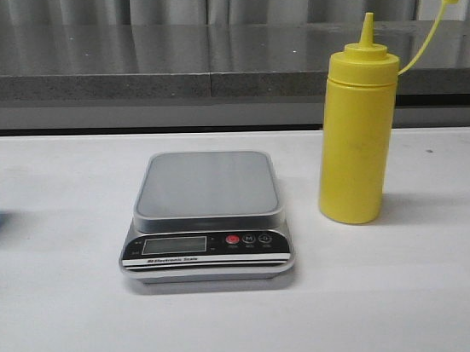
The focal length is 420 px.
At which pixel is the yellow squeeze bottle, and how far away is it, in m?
(362, 79), 0.368 m
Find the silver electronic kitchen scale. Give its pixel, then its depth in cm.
(207, 228), 37.8 cm
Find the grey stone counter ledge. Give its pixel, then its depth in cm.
(459, 60), 123.0 cm
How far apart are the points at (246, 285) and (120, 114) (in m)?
0.42
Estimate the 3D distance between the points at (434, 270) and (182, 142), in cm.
38.7
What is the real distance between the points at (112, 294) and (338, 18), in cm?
113.3
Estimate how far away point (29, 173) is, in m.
0.54
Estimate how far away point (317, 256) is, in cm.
37.8
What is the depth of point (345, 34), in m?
1.27
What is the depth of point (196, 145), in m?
0.62
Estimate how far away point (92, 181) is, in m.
0.51
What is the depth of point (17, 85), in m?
0.63
